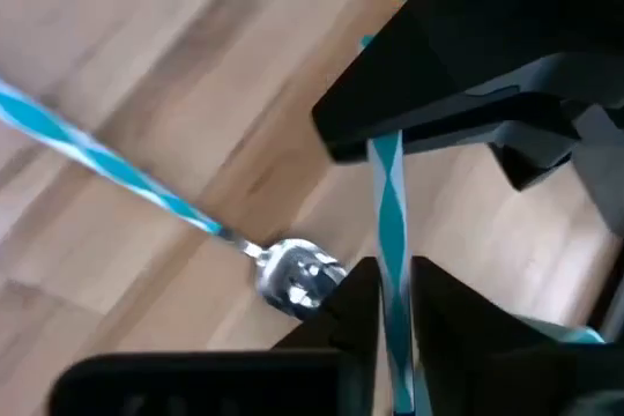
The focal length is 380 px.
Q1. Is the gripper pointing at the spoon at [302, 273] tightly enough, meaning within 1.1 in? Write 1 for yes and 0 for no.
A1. 0

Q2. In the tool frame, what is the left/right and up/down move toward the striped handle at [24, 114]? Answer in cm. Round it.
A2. left by 12 cm, up by 4 cm

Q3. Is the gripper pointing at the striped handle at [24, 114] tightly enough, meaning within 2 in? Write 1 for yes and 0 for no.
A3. 0

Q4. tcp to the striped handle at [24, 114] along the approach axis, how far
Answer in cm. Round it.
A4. 3 cm

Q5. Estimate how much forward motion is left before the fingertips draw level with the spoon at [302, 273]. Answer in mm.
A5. 65 mm

